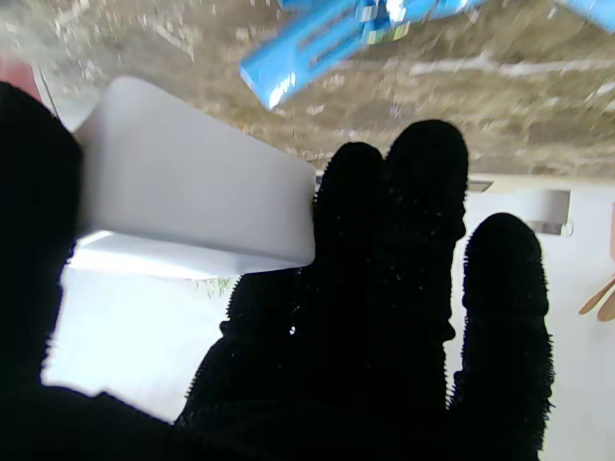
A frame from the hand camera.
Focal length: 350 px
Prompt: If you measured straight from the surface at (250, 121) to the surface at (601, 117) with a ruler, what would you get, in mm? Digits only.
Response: 377

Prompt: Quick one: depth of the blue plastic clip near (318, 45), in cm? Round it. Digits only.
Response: 17

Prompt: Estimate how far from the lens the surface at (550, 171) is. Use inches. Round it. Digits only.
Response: 18

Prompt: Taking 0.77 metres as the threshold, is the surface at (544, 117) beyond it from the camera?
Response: no

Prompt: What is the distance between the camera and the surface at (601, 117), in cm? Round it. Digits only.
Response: 33

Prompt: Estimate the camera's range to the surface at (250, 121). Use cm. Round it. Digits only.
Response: 48

